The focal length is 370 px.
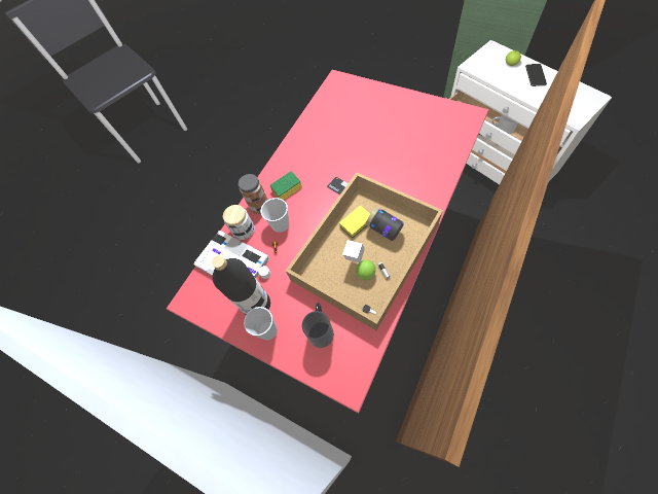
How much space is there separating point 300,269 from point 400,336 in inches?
33.79

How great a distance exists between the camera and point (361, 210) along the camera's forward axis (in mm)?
1178

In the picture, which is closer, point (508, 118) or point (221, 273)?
point (221, 273)

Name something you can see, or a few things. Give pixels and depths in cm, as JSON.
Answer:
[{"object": "bottle", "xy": [239, 284], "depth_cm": 87.5}, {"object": "cube", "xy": [354, 251], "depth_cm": 103.6}, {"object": "sponge", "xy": [355, 221], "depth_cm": 116.1}]

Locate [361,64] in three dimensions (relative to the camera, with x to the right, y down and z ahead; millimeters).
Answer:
(236, -1328, 2675)

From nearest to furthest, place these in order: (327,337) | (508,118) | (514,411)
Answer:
(327,337) < (514,411) < (508,118)

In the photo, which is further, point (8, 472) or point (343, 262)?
point (8, 472)

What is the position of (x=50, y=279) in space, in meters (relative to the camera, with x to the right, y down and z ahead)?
(-1.607, 0.187, 2.123)

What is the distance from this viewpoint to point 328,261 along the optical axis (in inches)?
44.78

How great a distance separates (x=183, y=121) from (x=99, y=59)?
57.9 cm

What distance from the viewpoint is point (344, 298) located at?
3.538ft

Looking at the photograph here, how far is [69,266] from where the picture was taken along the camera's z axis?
84.70 inches

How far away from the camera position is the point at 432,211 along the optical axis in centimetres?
111.3

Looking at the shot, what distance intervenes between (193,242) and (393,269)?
1.426m

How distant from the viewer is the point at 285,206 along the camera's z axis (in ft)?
3.803

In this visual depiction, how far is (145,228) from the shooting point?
2.215 m

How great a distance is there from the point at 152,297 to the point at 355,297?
1.398 metres

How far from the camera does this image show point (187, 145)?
8.164ft
